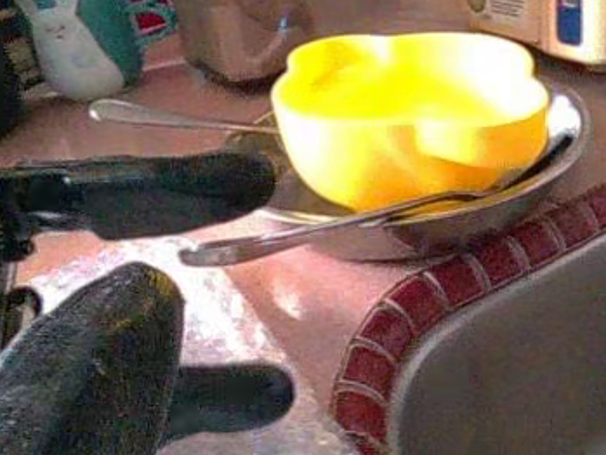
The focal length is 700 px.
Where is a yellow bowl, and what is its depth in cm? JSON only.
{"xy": [431, 127], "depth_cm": 24.3}
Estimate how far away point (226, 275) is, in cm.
26.8
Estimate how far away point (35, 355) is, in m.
0.070
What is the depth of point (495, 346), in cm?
27.8
